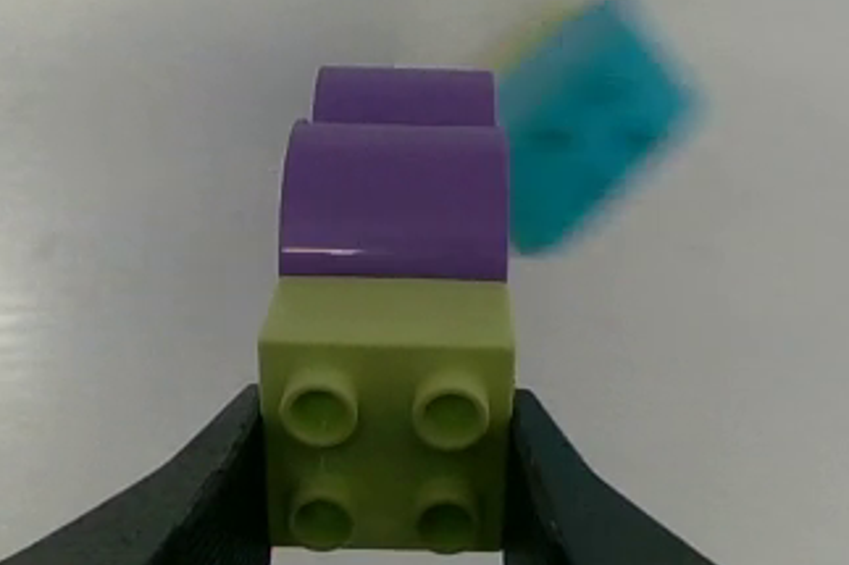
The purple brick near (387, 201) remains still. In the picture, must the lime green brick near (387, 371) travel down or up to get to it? Up.
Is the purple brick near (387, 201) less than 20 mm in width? No.
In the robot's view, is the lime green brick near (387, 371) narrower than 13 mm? No.
